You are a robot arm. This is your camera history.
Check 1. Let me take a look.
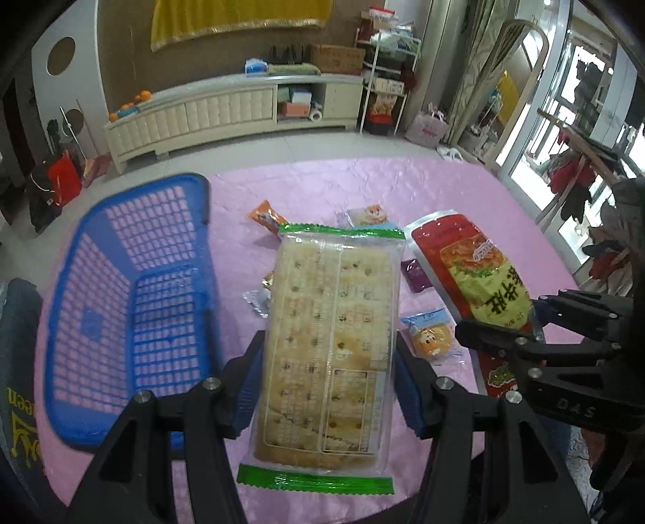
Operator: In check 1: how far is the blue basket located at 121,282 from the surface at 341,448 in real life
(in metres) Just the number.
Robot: 0.325
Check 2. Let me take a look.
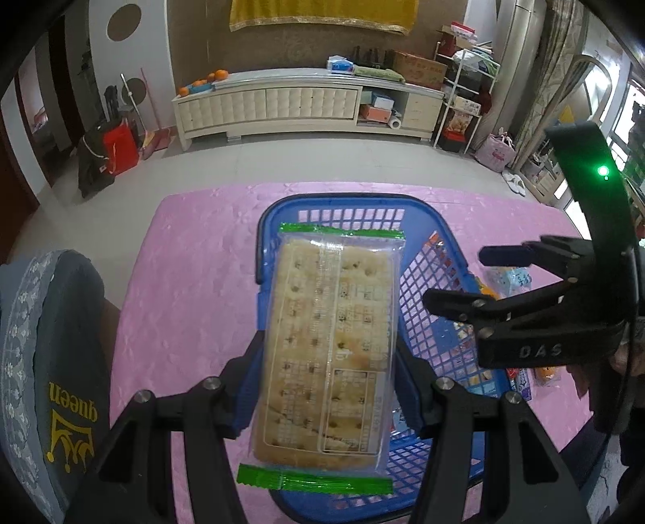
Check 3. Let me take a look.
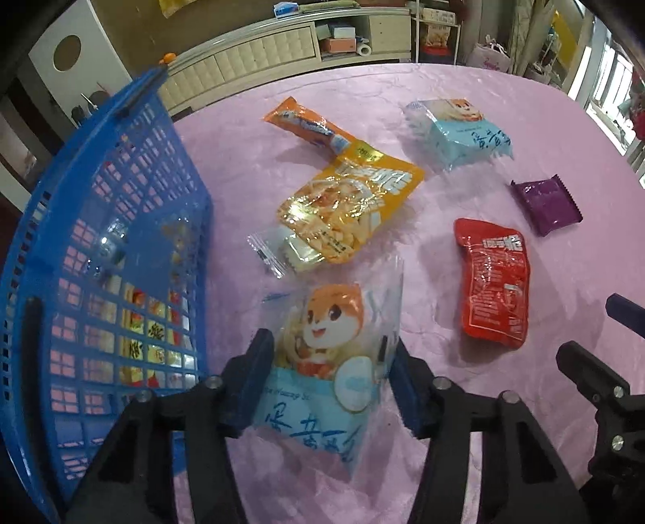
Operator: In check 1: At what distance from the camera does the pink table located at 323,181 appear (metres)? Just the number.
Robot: 0.436
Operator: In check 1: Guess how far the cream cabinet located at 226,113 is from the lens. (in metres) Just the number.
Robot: 1.149
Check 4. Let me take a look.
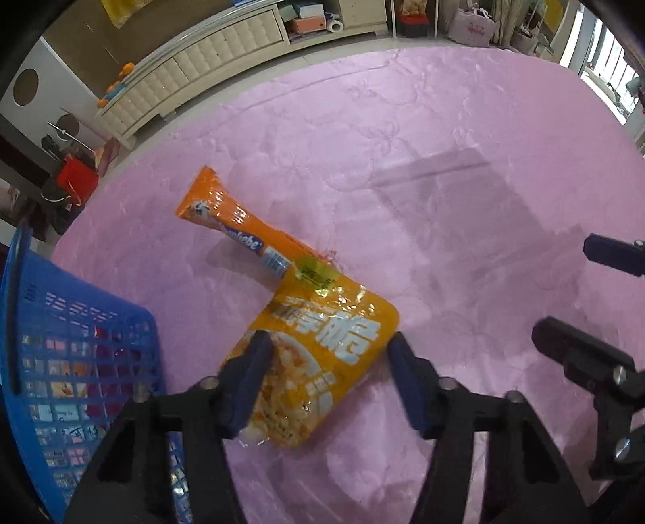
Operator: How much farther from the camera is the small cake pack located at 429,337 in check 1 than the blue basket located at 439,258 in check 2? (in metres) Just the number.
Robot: 0.040
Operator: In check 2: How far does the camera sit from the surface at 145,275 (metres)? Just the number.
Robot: 0.296
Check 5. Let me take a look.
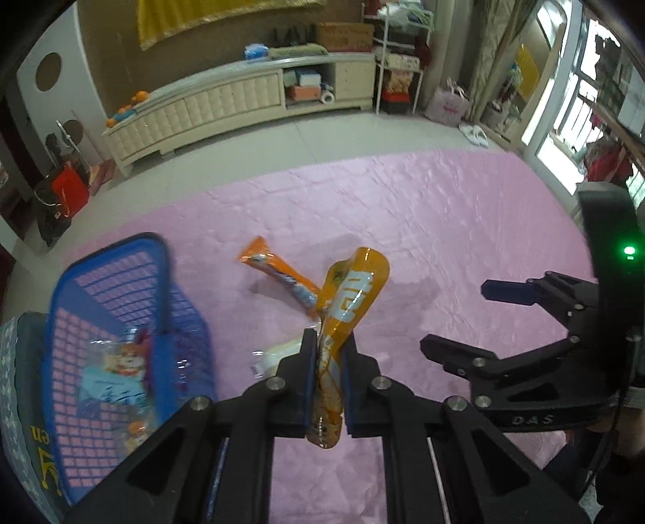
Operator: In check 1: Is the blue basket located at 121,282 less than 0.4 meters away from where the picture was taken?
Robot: yes
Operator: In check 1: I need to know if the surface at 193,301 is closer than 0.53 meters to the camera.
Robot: yes
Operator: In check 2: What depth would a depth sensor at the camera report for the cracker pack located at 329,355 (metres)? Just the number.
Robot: 0.095
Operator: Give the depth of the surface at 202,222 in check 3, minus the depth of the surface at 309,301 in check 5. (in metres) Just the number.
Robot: -0.066
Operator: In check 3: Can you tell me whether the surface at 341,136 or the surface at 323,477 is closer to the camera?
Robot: surface at 323,477
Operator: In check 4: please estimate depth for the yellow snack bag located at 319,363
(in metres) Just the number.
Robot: 0.099
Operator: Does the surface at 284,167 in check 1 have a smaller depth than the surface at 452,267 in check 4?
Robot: no
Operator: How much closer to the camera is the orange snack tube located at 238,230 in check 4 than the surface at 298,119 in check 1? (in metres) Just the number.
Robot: 1.253
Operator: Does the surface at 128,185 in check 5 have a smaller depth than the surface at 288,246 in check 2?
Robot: no
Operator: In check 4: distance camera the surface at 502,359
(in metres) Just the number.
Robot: 0.099
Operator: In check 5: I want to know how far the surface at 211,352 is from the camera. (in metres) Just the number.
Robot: 0.225
